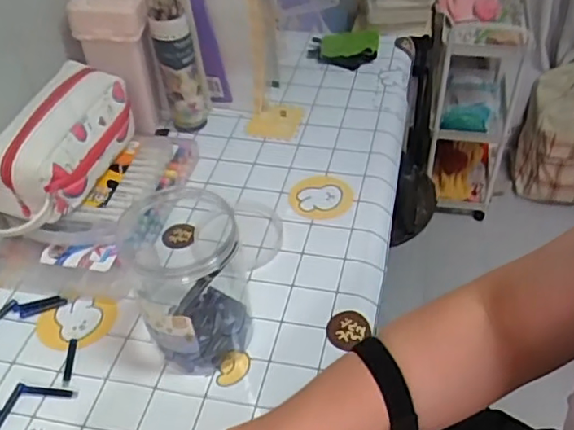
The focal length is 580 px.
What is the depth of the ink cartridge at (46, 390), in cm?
53.6
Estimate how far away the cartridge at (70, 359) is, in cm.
55.3
